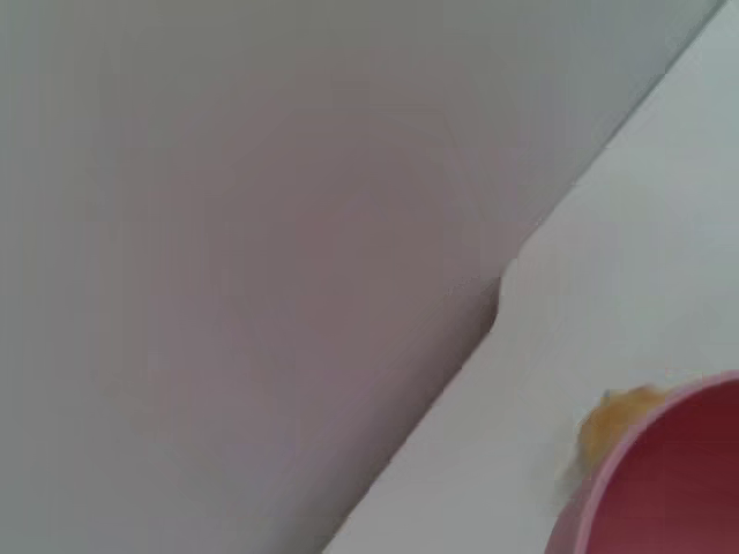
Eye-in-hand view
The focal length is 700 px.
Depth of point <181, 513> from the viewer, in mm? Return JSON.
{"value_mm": 379}
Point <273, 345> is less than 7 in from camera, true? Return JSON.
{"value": false}
